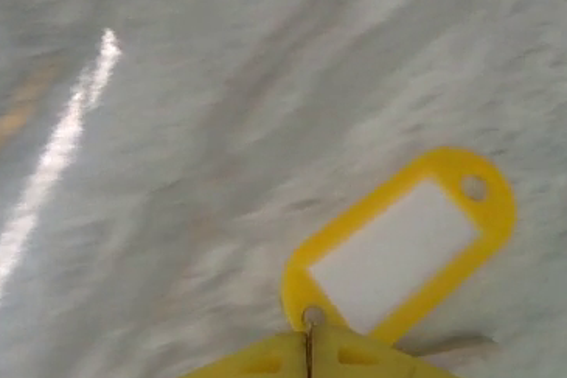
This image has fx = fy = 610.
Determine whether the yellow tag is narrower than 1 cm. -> No.
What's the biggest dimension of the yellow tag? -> 4.3 cm.
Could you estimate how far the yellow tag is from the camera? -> 11.2 cm.
